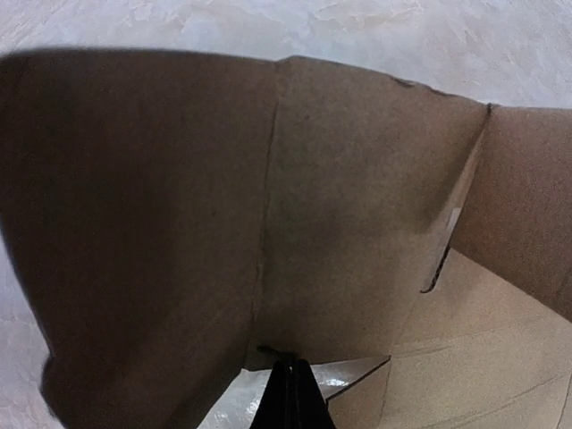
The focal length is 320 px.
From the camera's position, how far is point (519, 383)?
14.3 centimetres

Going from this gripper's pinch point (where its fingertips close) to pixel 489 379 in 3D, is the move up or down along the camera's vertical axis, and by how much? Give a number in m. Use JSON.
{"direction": "down", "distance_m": 0.046}

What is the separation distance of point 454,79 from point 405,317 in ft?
0.475

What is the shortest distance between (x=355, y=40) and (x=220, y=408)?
22.4 centimetres

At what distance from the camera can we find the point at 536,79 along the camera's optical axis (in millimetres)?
166

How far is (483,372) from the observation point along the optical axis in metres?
0.142

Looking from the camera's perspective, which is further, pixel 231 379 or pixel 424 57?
pixel 424 57

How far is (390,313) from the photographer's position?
0.138m

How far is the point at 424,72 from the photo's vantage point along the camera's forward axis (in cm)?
16.6

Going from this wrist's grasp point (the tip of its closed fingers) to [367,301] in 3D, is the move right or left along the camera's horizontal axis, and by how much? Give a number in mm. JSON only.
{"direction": "right", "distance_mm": 35}

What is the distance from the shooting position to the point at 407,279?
136 millimetres

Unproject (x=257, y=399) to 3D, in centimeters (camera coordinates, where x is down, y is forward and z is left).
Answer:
(9.6, 14.5, 1.5)

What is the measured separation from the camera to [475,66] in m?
0.167

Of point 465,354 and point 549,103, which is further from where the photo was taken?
point 549,103

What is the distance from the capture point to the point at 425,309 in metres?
0.141

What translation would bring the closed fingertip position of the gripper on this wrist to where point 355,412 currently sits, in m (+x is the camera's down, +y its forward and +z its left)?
(0.052, 0.046, -0.034)

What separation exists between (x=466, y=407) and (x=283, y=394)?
0.142 m

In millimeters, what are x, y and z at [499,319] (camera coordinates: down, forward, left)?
(59, 143, -120)

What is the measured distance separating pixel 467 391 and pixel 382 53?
0.206m

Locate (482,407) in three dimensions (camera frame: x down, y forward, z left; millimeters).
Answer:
(117, 141, -119)

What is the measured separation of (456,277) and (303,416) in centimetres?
11.2

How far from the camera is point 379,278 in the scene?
0.133m

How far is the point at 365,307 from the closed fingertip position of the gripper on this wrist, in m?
0.054

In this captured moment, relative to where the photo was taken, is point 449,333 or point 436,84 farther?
point 436,84

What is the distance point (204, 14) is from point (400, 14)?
0.129 meters
